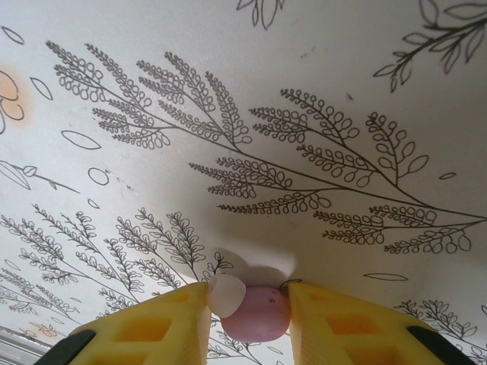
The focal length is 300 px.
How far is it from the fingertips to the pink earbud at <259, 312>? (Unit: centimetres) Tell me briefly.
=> Right now, the pink earbud at <259, 312> is 0.8 cm from the gripper tips.
